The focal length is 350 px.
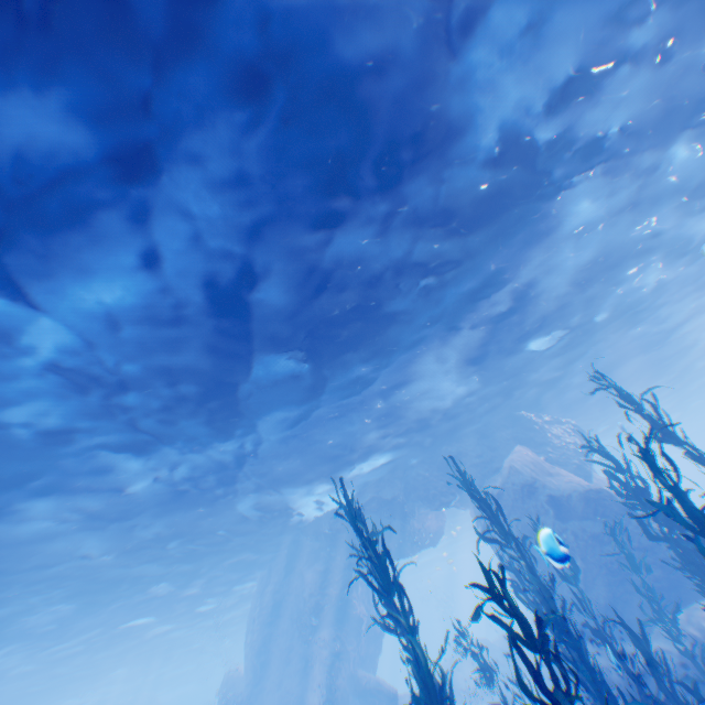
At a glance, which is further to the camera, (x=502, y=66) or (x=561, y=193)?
(x=561, y=193)

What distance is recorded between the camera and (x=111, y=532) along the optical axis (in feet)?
46.6

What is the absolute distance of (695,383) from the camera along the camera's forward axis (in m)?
30.8

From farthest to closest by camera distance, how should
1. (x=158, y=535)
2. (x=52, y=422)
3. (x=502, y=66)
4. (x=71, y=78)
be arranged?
1. (x=158, y=535)
2. (x=52, y=422)
3. (x=502, y=66)
4. (x=71, y=78)

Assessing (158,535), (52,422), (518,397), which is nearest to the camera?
(52,422)

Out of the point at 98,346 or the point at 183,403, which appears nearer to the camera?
the point at 98,346

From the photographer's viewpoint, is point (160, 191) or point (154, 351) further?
point (154, 351)

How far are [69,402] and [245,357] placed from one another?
4.40m

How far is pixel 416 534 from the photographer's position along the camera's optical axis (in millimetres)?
22422

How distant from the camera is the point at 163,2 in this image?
476cm

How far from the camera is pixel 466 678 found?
27.5m

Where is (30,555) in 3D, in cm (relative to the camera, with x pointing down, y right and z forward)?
(769, -1220, 1334)

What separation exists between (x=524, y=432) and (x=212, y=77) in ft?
66.0

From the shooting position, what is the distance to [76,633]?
69.8 ft

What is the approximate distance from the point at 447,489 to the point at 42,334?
18304 mm

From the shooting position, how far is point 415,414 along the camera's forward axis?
53.1 feet

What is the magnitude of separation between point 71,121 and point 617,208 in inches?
539

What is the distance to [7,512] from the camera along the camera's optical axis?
11.1m

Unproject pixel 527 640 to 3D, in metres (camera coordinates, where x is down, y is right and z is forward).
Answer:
(3.41, 2.07, 4.17)

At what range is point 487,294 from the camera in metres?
11.7

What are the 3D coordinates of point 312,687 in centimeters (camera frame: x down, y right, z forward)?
(1909, -229, 2006)

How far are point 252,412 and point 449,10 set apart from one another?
35.9 feet

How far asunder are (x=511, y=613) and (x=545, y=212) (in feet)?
32.1
